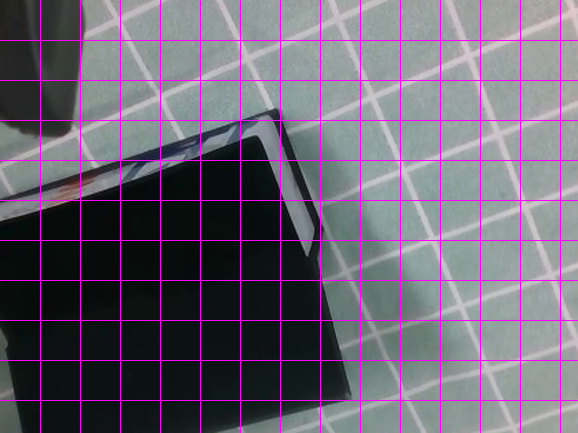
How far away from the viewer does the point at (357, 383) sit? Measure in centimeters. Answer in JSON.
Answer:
{"estimate_cm": 45.7}
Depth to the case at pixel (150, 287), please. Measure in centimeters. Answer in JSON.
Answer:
{"estimate_cm": 38.9}
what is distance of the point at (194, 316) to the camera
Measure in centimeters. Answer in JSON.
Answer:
{"estimate_cm": 38.7}
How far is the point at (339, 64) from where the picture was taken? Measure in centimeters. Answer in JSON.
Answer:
{"estimate_cm": 38.9}
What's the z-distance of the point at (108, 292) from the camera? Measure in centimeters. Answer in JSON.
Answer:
{"estimate_cm": 39.4}
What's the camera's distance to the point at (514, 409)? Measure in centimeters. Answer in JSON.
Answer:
{"estimate_cm": 45.1}
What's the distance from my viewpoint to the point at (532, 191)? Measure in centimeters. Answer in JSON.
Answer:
{"estimate_cm": 40.2}
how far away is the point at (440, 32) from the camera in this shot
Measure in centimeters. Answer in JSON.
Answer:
{"estimate_cm": 37.8}
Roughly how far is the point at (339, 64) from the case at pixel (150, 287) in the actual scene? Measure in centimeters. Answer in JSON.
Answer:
{"estimate_cm": 13.7}
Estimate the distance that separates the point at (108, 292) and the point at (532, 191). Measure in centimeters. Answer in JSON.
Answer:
{"estimate_cm": 21.0}
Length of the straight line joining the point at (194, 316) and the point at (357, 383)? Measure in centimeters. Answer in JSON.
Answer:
{"estimate_cm": 11.7}
